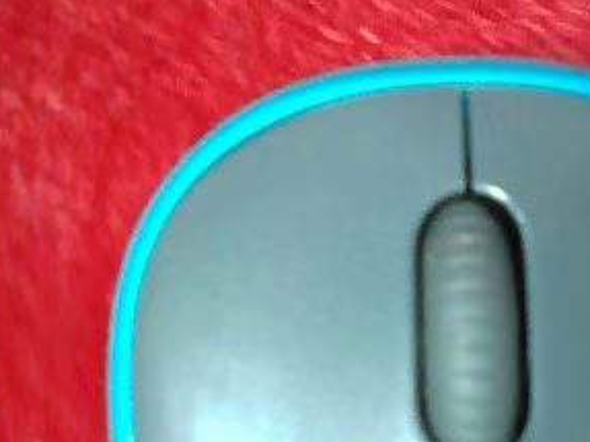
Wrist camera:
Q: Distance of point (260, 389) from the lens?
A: 95 millimetres from the camera.
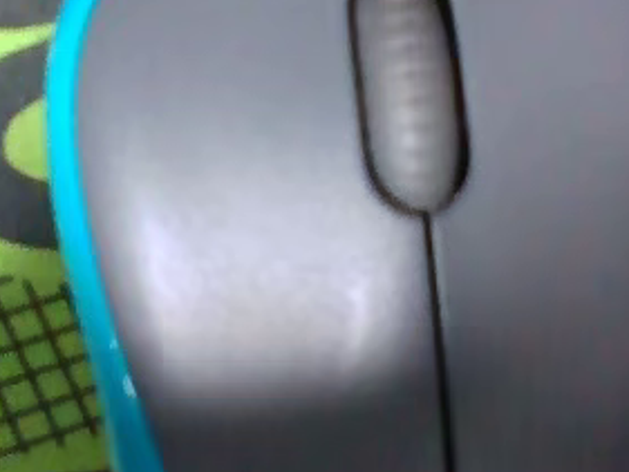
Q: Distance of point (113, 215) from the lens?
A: 107 millimetres from the camera.
